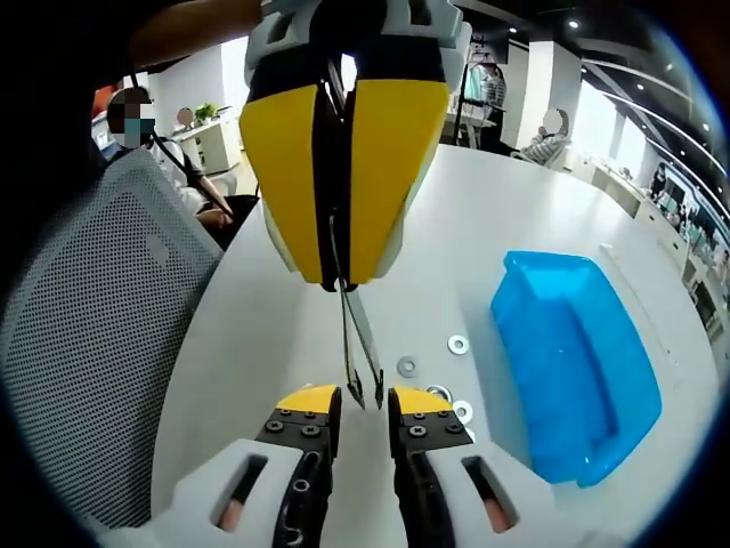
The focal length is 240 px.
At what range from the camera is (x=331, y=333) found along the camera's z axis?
0.166 metres

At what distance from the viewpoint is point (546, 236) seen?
0.270m

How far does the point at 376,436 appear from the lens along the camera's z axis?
117mm

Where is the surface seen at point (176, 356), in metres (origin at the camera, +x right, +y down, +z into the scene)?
(-0.172, 0.070, 0.159)

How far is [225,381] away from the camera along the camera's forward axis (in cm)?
13.3

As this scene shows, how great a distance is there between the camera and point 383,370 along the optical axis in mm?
147

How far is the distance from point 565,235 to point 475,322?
270 mm

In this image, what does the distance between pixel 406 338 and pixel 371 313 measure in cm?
3.3

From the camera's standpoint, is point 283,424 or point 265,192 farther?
point 283,424

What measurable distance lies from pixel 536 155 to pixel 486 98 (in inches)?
23.09

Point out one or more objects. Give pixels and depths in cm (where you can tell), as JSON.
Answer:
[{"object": "blue container", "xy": [576, 365]}, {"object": "white table", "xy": [264, 331], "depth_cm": 16.5}]

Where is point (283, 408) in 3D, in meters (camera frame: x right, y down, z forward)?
(-0.032, 0.049, 0.079)

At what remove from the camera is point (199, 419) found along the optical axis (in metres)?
0.110

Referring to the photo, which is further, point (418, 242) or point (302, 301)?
point (418, 242)

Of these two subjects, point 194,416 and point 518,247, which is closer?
point 194,416

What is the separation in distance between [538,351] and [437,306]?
8.9 centimetres

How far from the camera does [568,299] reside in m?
0.178

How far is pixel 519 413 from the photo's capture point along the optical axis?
0.119 meters
